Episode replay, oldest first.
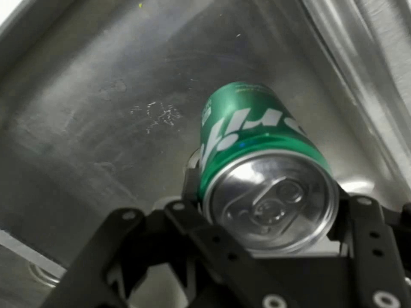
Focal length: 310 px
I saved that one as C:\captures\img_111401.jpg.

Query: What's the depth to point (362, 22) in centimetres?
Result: Somewhere near 20.6 cm.
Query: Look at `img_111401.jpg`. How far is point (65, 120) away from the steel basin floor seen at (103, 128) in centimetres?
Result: It comes to 4.8 cm.
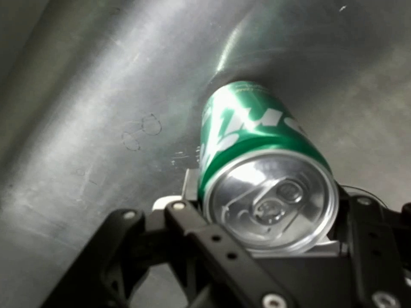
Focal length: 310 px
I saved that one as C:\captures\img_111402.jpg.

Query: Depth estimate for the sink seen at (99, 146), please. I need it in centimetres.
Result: It's 24.8 cm away.
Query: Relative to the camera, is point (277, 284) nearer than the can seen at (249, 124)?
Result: yes
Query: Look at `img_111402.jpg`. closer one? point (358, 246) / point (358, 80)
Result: Point (358, 246), it seems.
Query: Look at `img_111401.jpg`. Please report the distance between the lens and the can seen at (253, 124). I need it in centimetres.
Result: Close to 14.6 cm.
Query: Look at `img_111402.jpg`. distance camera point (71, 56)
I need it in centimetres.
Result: That's 20.9 cm.
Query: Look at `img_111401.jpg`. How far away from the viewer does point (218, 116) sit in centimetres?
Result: That's 17.0 cm.
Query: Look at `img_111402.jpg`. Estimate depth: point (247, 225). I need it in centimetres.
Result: Estimated at 14.3 cm.
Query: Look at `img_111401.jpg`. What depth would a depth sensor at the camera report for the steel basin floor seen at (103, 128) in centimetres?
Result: Maybe 40.2 cm.
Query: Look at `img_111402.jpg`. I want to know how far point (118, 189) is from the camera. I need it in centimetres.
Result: I'd say 27.0 cm.
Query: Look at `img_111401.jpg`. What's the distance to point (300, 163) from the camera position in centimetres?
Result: Around 13.1 cm.
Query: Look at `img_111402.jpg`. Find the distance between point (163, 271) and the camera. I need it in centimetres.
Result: Maybe 31.5 cm.
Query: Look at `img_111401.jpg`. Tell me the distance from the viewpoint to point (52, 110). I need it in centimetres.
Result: I'd say 38.4 cm.
